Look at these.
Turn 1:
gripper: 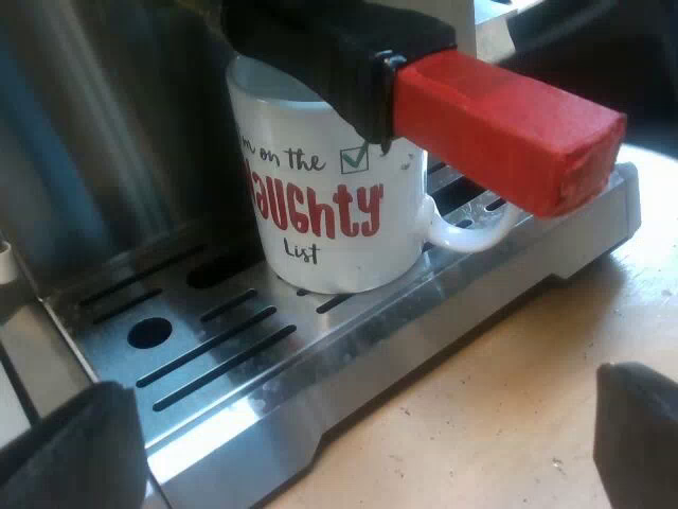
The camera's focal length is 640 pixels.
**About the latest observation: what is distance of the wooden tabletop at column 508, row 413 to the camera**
29.9 cm.

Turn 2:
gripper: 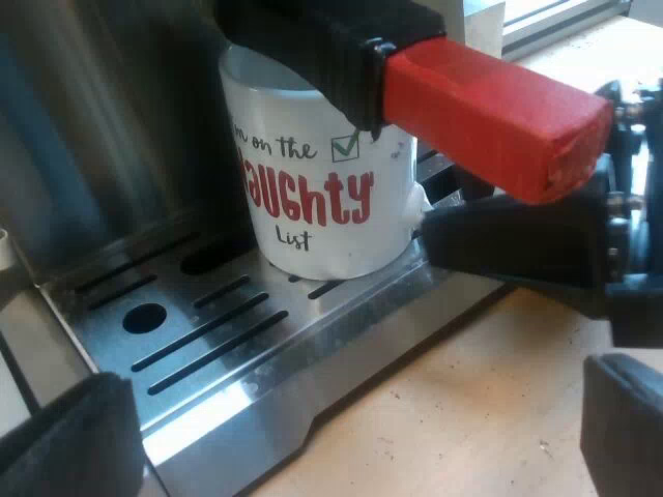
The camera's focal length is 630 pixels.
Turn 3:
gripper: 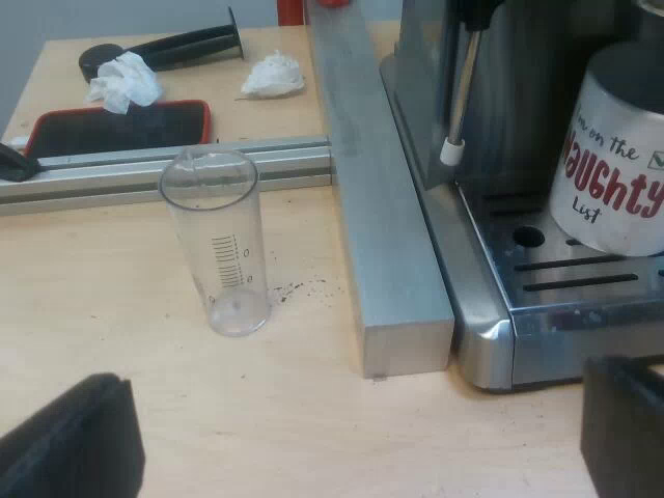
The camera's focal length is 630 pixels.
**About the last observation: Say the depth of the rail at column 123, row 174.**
46.4 cm.

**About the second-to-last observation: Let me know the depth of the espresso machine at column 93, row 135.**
28.3 cm.

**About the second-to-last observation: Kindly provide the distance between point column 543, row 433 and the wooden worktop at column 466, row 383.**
4.1 cm.

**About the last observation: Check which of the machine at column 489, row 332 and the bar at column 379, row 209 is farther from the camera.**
The bar.

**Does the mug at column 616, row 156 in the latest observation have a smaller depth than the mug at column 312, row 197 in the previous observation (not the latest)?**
No.

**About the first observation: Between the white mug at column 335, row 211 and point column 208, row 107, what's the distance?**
9.7 cm.

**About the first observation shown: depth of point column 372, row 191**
25.3 cm.

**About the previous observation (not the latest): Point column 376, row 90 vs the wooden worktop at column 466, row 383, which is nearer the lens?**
Point column 376, row 90.

